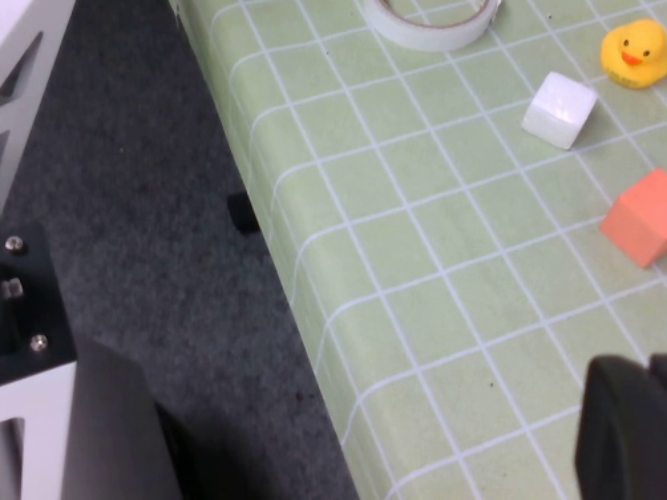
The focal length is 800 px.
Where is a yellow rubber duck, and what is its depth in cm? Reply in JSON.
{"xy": [635, 48], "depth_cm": 53.2}
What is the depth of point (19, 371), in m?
0.342
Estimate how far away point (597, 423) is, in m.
0.107
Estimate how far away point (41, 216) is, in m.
1.253
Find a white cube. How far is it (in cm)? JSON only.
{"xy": [561, 107], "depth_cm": 51.0}
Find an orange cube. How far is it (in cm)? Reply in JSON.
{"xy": [653, 214], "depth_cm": 46.0}
